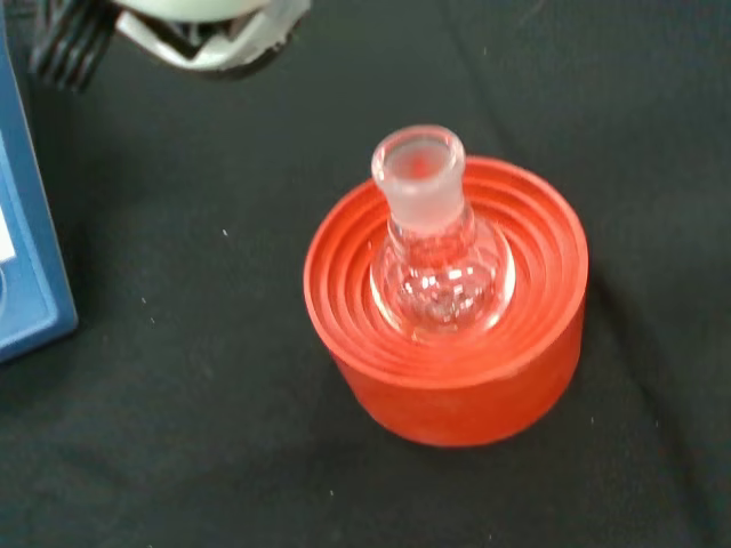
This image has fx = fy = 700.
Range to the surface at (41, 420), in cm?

Close to 28.8cm.

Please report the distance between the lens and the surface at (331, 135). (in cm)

About 35.2cm.

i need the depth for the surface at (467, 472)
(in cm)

Approximately 24.1cm.

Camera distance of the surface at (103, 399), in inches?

11.3in or so.

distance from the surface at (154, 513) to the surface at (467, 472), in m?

0.114m or so.

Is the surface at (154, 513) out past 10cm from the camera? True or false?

True

